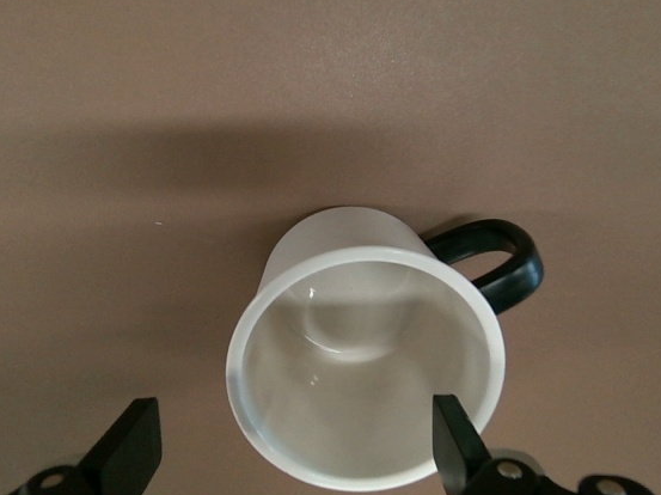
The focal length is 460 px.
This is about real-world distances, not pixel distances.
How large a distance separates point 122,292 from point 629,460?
0.994ft

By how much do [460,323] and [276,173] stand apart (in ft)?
0.351

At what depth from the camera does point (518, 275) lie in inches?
6.83

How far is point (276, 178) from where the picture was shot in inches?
8.67

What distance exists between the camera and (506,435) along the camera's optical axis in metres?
0.268

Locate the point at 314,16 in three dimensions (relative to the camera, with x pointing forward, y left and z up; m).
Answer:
(0.199, 0.007, 0.101)

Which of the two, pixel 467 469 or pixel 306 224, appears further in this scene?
pixel 306 224

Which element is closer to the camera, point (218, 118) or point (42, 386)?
point (218, 118)

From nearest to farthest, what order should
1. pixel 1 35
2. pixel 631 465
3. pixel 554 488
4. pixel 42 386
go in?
pixel 554 488 → pixel 1 35 → pixel 42 386 → pixel 631 465

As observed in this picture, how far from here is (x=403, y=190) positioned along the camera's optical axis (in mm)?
224

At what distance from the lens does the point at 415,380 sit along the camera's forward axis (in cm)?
21.6

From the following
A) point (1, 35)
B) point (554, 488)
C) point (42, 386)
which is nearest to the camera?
point (554, 488)

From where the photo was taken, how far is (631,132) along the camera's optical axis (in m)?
0.217

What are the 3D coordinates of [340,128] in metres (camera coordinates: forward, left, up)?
(0.214, -0.004, 0.055)

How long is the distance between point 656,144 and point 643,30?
5.3 cm

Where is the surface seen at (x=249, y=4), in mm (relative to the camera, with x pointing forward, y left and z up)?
(197, 35, 106)

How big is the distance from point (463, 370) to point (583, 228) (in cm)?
10.5

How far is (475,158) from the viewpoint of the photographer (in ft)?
0.720

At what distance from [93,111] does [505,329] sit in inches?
9.09

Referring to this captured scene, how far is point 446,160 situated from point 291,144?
0.074m

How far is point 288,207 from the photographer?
0.225 m

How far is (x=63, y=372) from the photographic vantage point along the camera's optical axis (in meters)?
0.248

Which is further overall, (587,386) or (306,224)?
(587,386)
